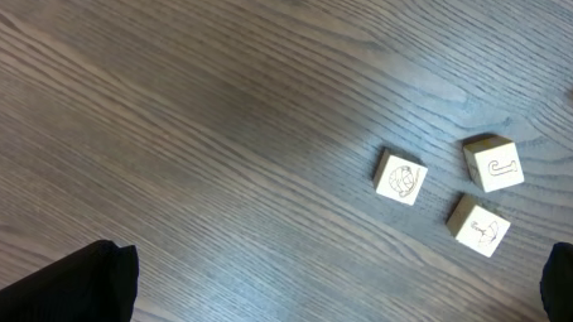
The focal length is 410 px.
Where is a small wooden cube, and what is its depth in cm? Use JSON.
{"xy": [477, 226], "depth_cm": 29.7}
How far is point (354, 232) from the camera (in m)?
0.333
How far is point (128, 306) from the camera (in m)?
0.092
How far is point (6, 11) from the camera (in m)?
0.326
